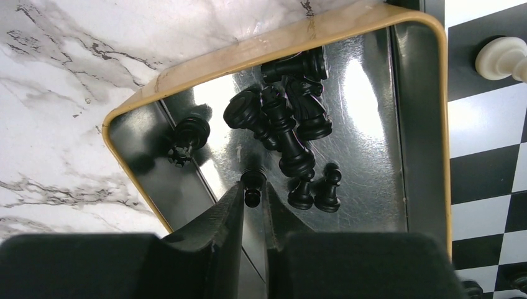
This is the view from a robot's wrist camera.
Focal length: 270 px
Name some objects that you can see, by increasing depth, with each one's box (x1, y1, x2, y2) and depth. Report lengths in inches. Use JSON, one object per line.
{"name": "white chess piece", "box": [475, 37, 527, 83], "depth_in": 3.9}
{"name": "black and white chessboard", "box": [447, 3, 527, 299], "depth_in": 4.7}
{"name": "tan and black tray", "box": [103, 1, 451, 277], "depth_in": 5.2}

